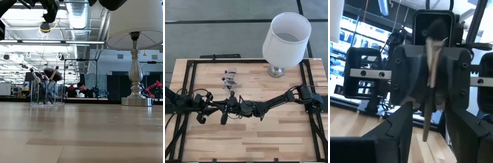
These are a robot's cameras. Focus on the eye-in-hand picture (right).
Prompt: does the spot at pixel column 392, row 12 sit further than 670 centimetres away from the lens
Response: No.

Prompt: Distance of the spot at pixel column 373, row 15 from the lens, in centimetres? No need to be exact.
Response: 398 centimetres.

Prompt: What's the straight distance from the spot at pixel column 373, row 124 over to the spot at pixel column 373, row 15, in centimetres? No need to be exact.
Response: 399 centimetres.

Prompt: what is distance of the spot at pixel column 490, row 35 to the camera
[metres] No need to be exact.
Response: 3.54 metres.

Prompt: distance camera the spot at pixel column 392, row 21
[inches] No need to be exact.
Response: 157 inches.

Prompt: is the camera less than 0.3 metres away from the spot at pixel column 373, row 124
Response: No.

